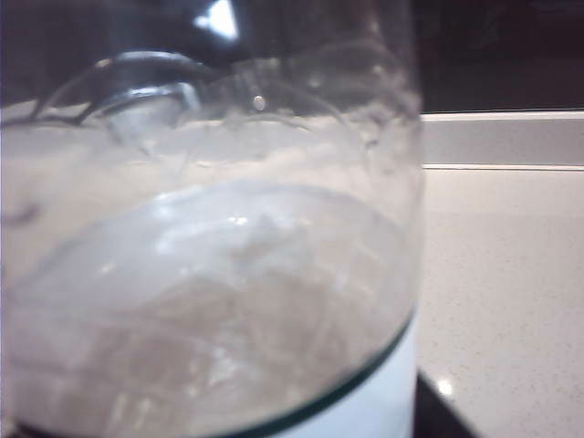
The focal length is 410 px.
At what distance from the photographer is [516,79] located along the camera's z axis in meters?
0.402

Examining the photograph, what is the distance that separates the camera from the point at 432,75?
42.5 cm

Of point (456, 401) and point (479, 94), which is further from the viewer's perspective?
point (479, 94)

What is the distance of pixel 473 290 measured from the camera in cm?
26.2

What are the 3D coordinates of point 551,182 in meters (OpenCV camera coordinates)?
(0.242, -0.034, 0.397)

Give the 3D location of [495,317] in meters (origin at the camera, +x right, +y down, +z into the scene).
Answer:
(0.113, 0.057, 0.238)

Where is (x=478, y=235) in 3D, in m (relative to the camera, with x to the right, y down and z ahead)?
(0.140, 0.014, 0.321)

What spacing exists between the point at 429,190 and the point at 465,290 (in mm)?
162

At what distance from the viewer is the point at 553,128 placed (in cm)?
40.0

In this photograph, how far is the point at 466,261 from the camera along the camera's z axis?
0.954ft

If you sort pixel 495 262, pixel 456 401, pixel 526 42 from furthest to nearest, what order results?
pixel 526 42 > pixel 495 262 > pixel 456 401

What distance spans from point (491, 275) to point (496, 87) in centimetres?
22.5

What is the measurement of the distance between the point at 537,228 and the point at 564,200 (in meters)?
0.065

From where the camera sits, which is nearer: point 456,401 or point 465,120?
point 456,401

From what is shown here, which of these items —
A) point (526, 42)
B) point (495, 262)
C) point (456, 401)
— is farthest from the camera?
point (526, 42)

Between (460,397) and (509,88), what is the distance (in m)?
0.327

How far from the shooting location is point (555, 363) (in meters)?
0.205

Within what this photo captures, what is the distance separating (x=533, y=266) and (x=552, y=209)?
9.8 cm

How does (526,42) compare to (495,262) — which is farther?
(526,42)

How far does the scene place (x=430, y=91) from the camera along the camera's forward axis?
431 mm

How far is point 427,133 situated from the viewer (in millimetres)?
435

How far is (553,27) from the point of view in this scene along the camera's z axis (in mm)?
375

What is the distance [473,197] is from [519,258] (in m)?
0.104
